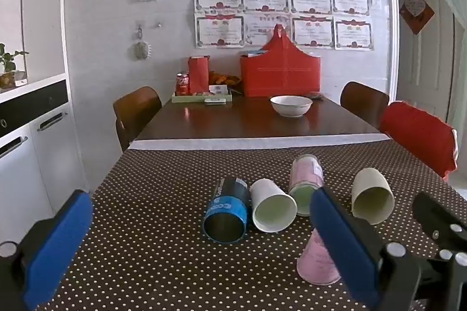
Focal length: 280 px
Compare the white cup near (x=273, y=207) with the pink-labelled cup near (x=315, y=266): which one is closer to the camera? the pink-labelled cup
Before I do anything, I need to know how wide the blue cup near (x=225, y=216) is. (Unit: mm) 62 millimeters
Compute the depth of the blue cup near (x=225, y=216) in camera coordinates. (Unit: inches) 15.9 inches
